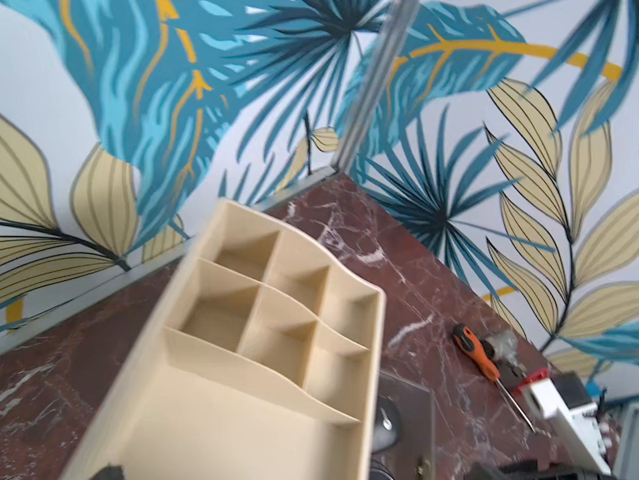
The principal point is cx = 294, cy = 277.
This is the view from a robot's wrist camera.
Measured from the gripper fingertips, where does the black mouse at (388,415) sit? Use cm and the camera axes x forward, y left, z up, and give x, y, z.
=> (30.3, -10.5, -9.3)
